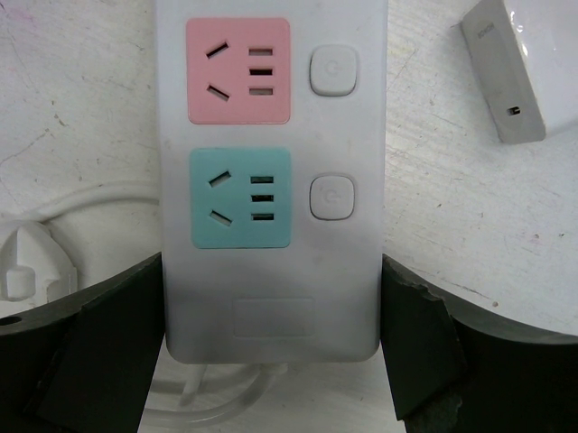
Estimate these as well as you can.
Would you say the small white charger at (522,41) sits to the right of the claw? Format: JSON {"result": true}
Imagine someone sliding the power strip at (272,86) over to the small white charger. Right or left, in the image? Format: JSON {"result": "right"}
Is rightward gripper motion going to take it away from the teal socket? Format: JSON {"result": true}
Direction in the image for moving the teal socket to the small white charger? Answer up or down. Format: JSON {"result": "up"}
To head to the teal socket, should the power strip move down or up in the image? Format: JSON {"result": "down"}
